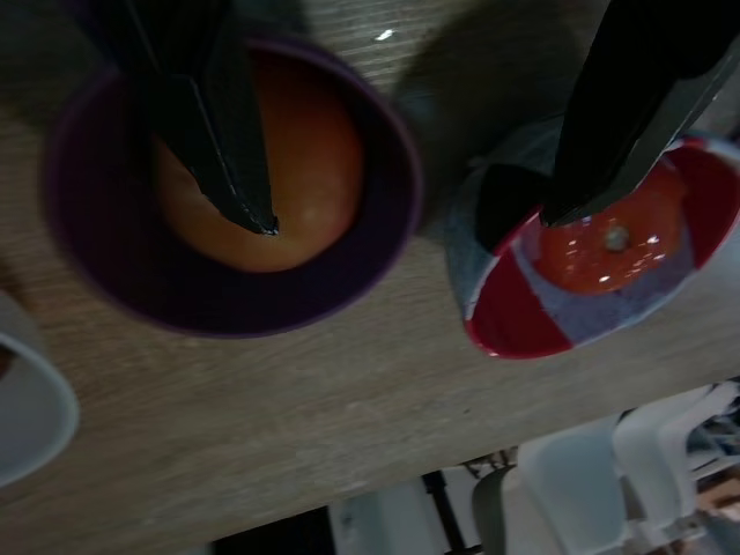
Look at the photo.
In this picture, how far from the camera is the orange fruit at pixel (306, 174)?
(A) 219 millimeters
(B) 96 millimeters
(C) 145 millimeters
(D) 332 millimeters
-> (C) 145 millimeters
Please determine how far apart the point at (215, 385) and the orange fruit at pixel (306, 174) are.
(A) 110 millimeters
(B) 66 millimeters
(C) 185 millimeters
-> (C) 185 millimeters
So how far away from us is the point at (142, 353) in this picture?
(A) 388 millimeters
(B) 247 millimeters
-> (B) 247 millimeters
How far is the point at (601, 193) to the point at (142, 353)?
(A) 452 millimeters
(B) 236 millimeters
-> (B) 236 millimeters
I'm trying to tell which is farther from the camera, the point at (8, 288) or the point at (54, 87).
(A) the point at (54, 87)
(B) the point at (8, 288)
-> (B) the point at (8, 288)
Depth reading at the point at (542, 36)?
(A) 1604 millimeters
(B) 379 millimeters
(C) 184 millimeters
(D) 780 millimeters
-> (C) 184 millimeters
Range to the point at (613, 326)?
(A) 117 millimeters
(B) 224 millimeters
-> (B) 224 millimeters
